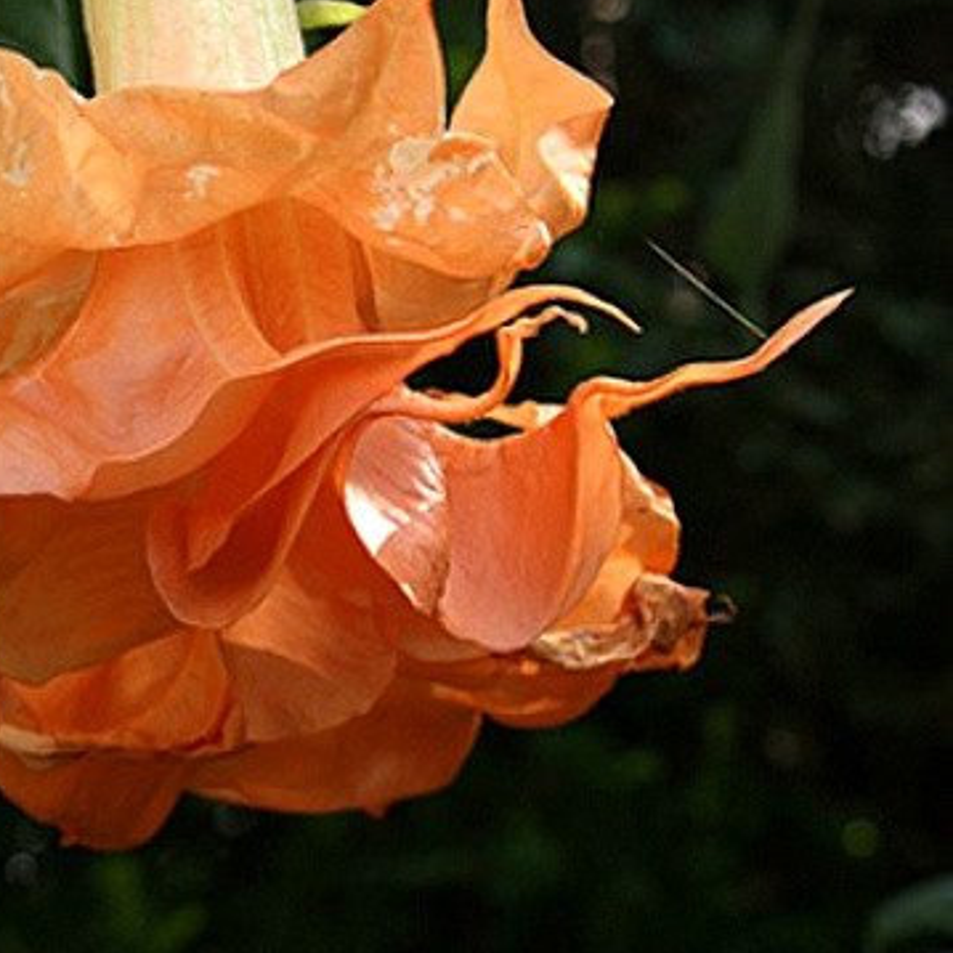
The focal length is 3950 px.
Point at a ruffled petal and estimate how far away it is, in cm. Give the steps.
Pixel: (516, 503)
Opposite edges: (388, 572), (840, 301)
Apparent span = sqrt((840 - 388)^2 + (572 - 301)^2) = 527 px
True span ≈ 8.4 cm
Depth = focal length * true span / apparent span = 3950 * 8.4 / 527 = 63.0 cm
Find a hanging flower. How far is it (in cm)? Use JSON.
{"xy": [226, 354], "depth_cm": 59.4}
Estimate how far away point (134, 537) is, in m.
0.611
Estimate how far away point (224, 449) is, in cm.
60.5
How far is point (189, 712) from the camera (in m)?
0.647
